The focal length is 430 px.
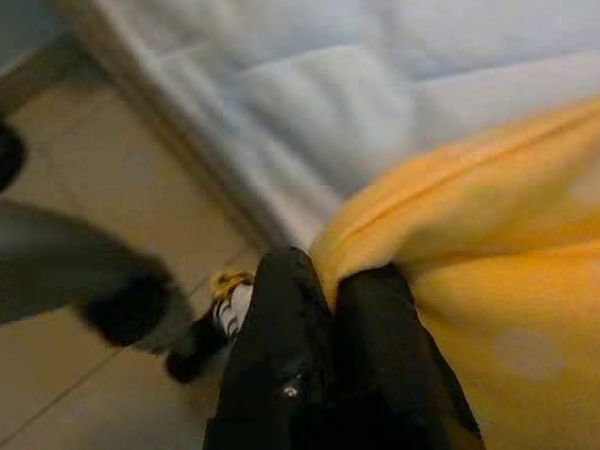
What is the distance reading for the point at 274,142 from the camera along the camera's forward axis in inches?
9.83

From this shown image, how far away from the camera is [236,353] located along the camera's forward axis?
0.067 metres

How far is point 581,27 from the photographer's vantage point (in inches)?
6.17

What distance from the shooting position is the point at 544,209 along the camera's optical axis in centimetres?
7.8

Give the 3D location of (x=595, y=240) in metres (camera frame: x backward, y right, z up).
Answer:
(-0.083, 0.056, -0.003)

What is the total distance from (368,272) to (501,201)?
1.02 inches

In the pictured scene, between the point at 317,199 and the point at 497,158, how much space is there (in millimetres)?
165

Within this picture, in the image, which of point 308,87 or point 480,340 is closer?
point 480,340

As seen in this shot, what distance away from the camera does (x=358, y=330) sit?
0.212 ft

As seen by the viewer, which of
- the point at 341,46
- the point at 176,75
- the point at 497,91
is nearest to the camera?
the point at 497,91

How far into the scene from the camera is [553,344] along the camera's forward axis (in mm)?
78

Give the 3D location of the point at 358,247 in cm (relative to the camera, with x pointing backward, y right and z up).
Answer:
(-7.3, 1.0, -0.4)

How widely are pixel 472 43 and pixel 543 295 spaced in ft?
0.426

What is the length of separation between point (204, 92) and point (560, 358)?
0.266 metres

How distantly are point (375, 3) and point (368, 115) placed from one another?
0.168 feet

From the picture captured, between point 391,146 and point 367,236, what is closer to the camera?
point 367,236

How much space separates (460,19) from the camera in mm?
178

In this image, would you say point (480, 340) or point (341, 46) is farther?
point (341, 46)

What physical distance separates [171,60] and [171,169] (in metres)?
0.631

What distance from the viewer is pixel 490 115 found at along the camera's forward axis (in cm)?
16.6

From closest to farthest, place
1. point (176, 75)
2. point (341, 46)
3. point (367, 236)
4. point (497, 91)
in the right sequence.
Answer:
point (367, 236) < point (497, 91) < point (341, 46) < point (176, 75)

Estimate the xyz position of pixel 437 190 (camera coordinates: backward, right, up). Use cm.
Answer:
(-7.3, 2.3, 0.6)

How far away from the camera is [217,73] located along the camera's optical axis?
0.276 metres
